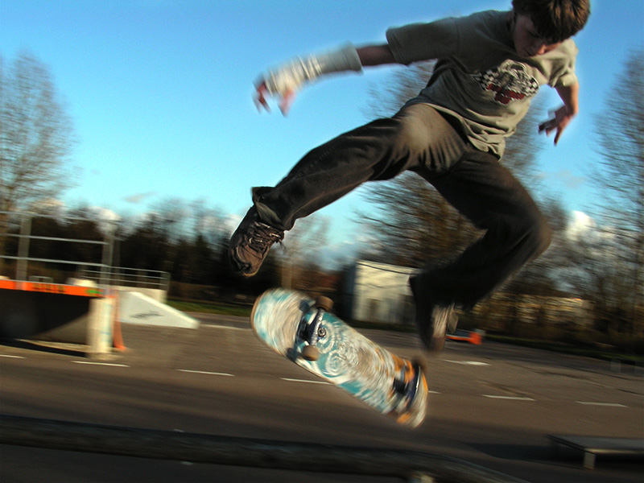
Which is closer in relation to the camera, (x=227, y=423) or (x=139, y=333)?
(x=227, y=423)

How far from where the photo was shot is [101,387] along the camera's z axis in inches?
288

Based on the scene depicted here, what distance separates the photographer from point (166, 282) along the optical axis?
78.4 feet

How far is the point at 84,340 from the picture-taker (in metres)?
11.6

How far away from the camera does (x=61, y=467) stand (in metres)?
4.38

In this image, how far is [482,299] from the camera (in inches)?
97.3

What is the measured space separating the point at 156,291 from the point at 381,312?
9217 millimetres

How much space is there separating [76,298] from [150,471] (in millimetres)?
7649

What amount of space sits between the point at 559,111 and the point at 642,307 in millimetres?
18998

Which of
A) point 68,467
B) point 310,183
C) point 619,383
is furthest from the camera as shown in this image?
point 619,383

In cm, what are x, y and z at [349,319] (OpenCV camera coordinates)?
(124, 348, 2497)

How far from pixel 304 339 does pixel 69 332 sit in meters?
10.5

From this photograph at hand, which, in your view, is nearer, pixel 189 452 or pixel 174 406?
pixel 189 452

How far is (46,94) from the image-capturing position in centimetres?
1423

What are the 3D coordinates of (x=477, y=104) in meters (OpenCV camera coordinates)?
(0.60, -0.53, 2.16)

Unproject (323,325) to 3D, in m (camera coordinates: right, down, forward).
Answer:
(0.01, 0.39, 2.59)

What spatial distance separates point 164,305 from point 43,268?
626cm

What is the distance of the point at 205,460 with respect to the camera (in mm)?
1672

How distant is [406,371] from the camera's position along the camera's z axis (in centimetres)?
283

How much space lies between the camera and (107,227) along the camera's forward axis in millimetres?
9070

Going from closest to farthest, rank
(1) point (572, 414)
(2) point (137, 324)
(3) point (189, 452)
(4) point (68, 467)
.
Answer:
1. (3) point (189, 452)
2. (4) point (68, 467)
3. (1) point (572, 414)
4. (2) point (137, 324)

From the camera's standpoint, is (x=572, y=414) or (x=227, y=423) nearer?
(x=227, y=423)

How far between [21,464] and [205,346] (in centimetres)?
851
